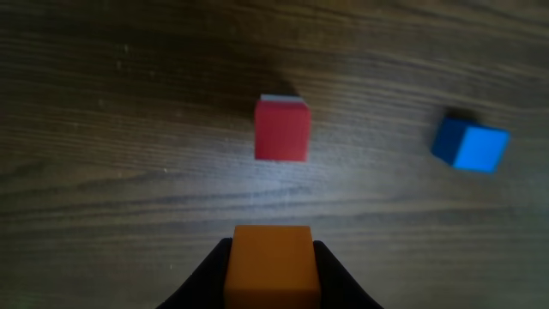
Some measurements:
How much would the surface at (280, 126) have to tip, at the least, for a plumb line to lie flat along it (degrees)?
Roughly 88 degrees
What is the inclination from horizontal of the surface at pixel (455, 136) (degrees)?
Roughly 89 degrees
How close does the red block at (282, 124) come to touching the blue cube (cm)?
Roughly 10 cm
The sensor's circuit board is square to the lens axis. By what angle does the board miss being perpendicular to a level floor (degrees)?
Roughly 71 degrees
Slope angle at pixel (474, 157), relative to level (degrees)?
Roughly 2 degrees
